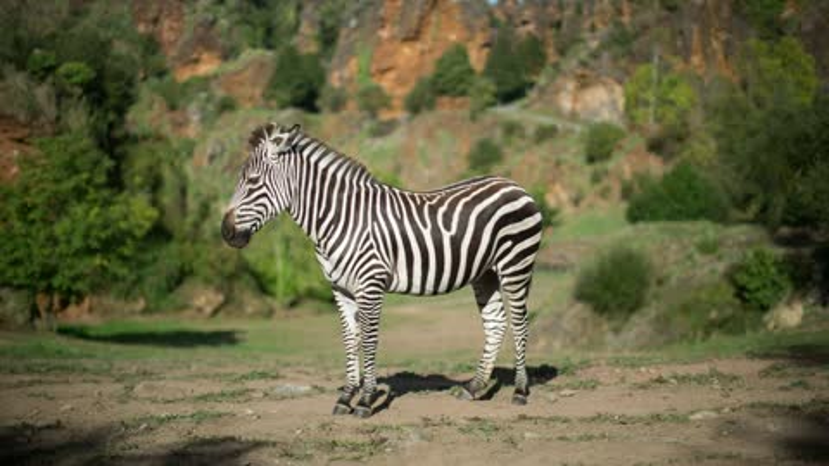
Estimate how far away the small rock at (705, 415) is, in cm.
750.8
